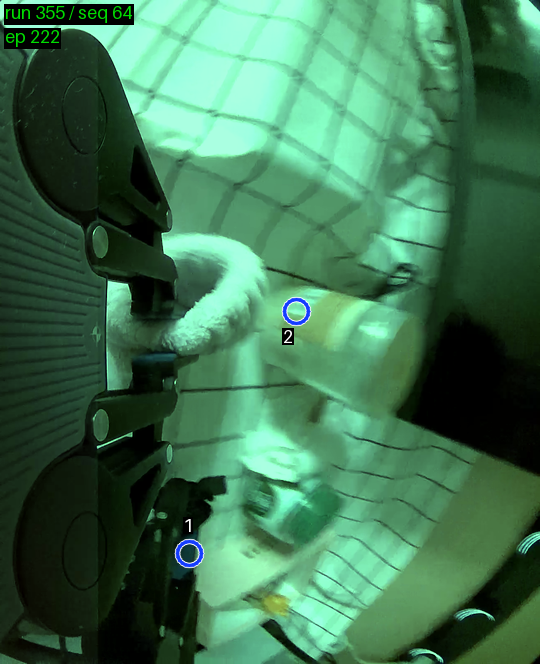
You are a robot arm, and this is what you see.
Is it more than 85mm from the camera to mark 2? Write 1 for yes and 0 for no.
1

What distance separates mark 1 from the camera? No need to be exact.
177mm

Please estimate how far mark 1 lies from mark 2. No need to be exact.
192mm

